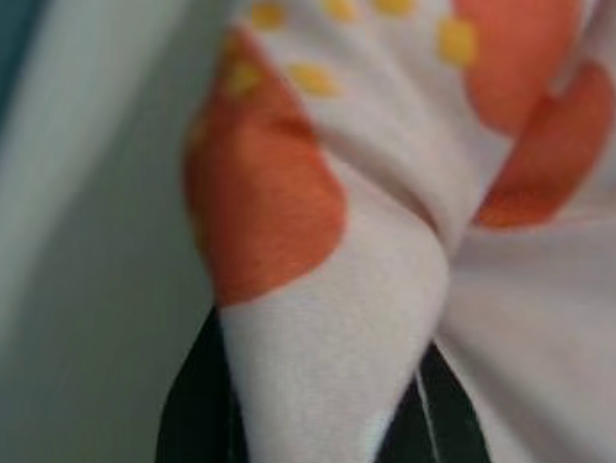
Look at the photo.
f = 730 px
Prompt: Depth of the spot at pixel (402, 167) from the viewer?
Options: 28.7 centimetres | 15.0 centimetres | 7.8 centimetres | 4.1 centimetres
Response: 7.8 centimetres

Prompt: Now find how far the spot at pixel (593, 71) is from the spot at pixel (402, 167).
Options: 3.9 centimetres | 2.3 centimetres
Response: 3.9 centimetres

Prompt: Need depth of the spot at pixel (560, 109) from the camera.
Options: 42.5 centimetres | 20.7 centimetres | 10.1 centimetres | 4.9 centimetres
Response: 10.1 centimetres

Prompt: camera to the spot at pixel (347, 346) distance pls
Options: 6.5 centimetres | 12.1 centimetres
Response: 6.5 centimetres

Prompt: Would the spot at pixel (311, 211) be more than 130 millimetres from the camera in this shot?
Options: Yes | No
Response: No

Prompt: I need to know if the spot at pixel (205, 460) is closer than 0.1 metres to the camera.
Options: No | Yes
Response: Yes

